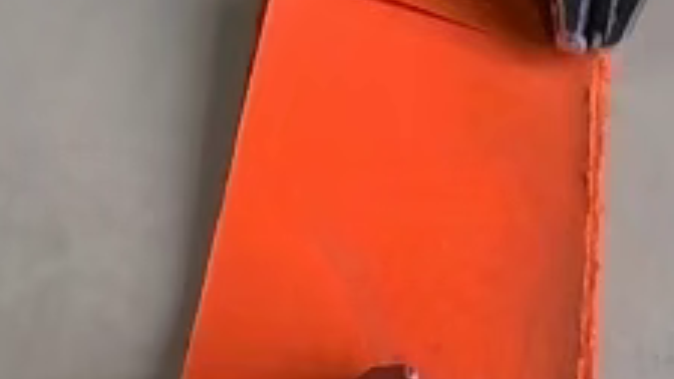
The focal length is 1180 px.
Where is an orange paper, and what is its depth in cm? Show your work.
Location: (410, 221)
Opposite edges: (229, 183), (598, 258)
Apparent size = √((598 - 229)² + (258 - 183)²) = 377 px
True size ≈ 3.7 cm
Depth = focal length × true size / apparent size = 1180 × 3.7 / 377 = 11.6 cm
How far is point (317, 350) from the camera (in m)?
0.11
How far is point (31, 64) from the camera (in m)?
0.12
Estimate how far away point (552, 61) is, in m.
0.12
